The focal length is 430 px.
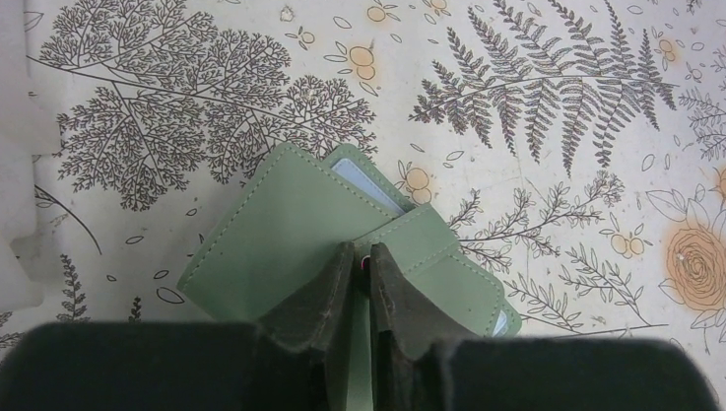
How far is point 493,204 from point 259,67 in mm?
116

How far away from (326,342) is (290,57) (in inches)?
5.52

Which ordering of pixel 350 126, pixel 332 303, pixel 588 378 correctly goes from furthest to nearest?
pixel 350 126 → pixel 332 303 → pixel 588 378

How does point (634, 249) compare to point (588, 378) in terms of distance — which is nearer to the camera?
point (588, 378)

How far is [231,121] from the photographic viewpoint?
0.548 ft

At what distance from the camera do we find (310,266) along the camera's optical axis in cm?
14.6

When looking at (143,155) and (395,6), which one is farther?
(395,6)

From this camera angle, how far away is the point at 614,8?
0.236 m

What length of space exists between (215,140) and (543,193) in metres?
0.146

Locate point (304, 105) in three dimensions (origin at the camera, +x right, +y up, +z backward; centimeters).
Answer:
(-2.4, 4.1, -17.7)

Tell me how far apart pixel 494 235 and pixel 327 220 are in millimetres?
78

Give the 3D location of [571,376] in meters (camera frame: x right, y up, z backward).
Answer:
(0.015, -0.013, -0.031)

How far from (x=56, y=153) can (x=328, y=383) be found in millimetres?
135

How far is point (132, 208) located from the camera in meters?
0.151

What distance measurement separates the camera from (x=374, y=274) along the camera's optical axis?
0.116 m

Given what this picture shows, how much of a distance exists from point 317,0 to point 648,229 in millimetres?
192

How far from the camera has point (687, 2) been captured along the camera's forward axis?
25.2cm

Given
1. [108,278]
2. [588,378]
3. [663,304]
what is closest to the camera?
[588,378]

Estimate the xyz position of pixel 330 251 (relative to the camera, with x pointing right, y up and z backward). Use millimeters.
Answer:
(-11, -16, -150)

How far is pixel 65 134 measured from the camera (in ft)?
0.495

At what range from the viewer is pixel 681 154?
225 millimetres

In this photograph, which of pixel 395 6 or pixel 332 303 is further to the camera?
pixel 395 6

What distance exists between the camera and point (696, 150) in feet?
0.751
